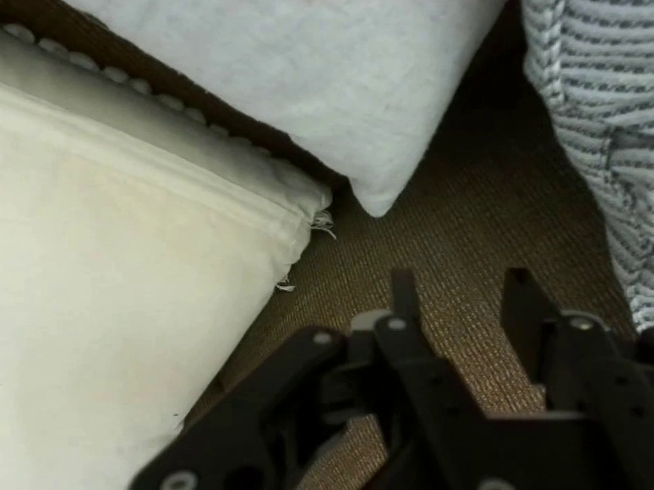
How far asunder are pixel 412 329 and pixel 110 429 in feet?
0.883

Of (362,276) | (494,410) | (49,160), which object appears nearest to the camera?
(49,160)

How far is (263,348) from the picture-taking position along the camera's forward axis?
0.419 metres

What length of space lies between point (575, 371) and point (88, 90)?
0.926ft

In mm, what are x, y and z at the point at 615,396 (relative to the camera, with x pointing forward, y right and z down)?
(88, 53, 28)

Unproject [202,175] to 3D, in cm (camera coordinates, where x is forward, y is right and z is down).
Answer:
(31.0, -7.5, -4.2)

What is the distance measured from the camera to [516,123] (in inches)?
13.87

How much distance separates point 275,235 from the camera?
0.353m

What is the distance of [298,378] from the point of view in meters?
0.104

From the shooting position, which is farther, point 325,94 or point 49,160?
point 49,160

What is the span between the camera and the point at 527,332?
13.8cm

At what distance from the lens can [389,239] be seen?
381mm

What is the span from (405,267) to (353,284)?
0.047 metres

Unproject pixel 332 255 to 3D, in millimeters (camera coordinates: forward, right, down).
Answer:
(410, 5, 9)

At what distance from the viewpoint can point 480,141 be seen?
14.31 inches

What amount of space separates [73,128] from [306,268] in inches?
8.18

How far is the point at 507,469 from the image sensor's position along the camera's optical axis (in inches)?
2.78

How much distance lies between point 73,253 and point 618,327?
12.13 inches

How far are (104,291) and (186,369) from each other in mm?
81

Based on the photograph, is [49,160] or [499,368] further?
[499,368]

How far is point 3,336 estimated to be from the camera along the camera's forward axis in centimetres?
26.9

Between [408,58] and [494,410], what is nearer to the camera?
[408,58]

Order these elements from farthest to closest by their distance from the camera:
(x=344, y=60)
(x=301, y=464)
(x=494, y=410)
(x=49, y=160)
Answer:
(x=494, y=410) → (x=49, y=160) → (x=344, y=60) → (x=301, y=464)
